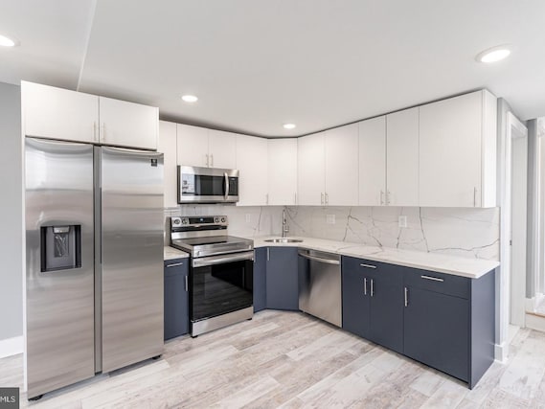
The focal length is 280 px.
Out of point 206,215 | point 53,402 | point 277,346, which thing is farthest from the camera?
point 206,215

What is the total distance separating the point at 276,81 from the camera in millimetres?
2252

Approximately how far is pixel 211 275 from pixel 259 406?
1316 mm

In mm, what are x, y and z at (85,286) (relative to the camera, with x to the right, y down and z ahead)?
(-1431, 630, 2106)

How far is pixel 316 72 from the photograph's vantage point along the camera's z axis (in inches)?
82.3

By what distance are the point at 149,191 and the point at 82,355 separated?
1.36 metres

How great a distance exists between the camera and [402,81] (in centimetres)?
228

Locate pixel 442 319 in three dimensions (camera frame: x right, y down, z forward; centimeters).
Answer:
(135, 91, 232)

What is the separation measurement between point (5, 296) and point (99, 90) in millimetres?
2027

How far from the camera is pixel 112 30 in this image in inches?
60.0

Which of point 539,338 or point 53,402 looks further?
point 539,338

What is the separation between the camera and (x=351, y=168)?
337 centimetres

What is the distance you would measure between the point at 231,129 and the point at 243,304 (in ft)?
7.17

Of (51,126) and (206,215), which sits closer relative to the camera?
(51,126)

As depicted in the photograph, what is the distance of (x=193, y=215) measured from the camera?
3.50m

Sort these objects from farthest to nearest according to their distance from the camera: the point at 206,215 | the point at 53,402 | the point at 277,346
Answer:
the point at 206,215 > the point at 277,346 > the point at 53,402

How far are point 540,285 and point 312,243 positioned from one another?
9.81 ft

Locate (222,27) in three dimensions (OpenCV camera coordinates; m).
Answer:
(-0.27, -0.96, 1.53)

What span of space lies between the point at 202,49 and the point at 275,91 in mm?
838

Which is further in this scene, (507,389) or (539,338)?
(539,338)

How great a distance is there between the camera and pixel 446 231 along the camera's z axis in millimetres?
2949

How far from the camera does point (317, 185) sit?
3770 millimetres

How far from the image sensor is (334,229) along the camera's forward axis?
396cm
